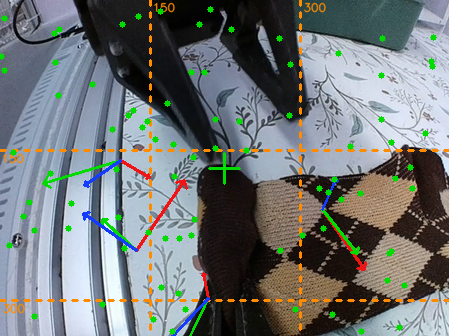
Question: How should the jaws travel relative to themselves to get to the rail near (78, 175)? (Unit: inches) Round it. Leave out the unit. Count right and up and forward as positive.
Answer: [-4, 1, 3]

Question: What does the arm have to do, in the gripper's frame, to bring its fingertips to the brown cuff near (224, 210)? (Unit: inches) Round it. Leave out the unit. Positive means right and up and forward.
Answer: [0, 1, 1]

